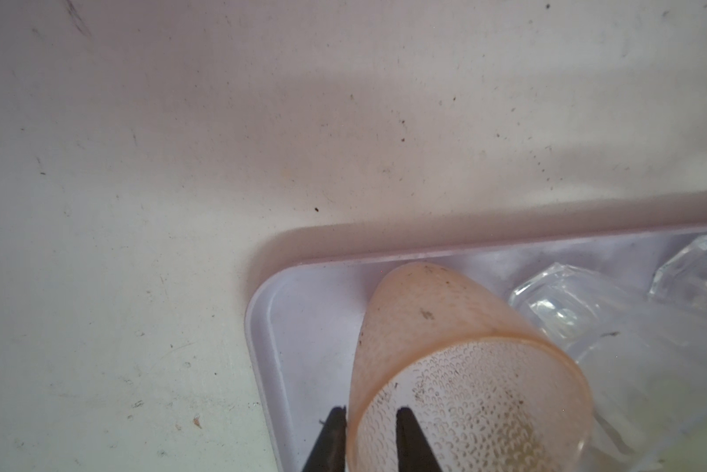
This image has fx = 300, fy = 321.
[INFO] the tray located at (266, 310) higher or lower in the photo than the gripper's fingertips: higher
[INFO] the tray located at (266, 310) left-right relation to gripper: left
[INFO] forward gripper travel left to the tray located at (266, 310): 64 millimetres
